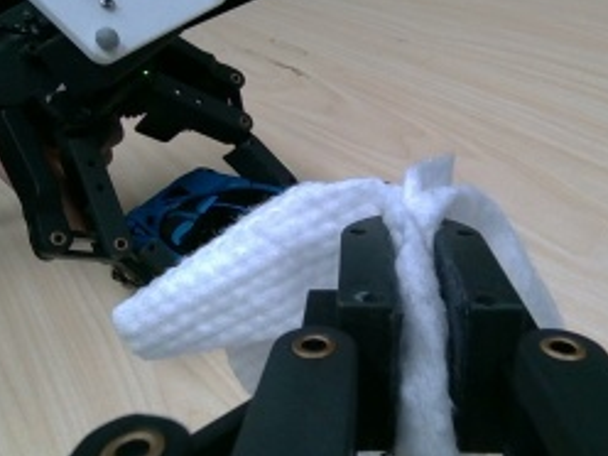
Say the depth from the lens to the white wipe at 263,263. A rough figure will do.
Roughly 12 cm
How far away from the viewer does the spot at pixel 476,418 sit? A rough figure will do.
Roughly 8 cm
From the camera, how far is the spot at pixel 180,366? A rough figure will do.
Roughly 23 cm
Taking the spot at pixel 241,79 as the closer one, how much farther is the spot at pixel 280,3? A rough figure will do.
Roughly 28 cm
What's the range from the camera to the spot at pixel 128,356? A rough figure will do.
Roughly 24 cm
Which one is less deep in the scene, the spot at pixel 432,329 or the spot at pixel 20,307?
The spot at pixel 432,329
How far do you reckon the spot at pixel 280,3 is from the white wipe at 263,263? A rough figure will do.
Roughly 49 cm
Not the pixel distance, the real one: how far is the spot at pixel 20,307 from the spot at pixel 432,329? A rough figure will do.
Roughly 25 cm
